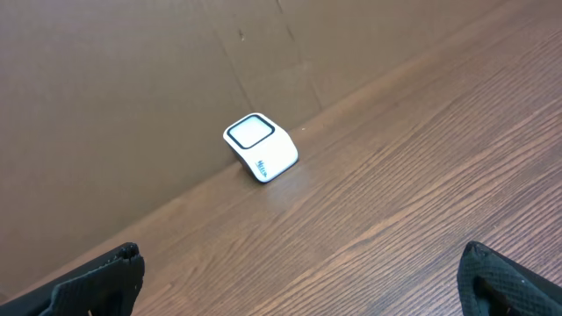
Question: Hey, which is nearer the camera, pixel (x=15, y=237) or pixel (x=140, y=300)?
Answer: pixel (x=140, y=300)

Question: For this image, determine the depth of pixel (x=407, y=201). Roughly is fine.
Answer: 0.33 meters

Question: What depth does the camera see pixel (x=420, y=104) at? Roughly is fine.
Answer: 0.50 meters

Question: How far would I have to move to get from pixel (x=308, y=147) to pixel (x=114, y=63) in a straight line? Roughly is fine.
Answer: 0.39 meters

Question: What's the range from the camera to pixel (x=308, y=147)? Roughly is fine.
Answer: 0.55 meters

